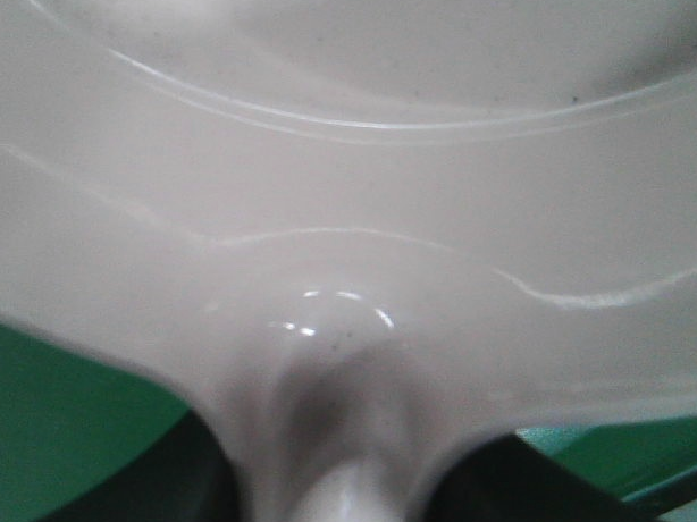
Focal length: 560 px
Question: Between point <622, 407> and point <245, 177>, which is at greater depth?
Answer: Point <622, 407>, I'd say.

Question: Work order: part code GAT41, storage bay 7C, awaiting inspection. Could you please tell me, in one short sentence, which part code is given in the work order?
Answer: The part code in the work order is GAT41.

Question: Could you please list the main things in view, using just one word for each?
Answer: Object, surface

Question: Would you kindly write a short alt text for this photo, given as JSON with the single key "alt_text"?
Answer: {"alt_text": "Blurry close-up of a glossy, pale greyish-white object with a curved ridge, above green and black areas"}

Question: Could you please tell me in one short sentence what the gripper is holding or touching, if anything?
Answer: No gripper fingers can be clearly made out, so I can't tell whether anything is being held or touched.

